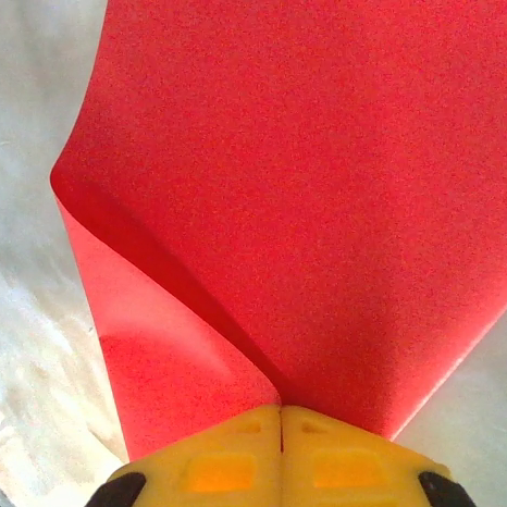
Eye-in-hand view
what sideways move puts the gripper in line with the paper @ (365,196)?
right 0.6 in
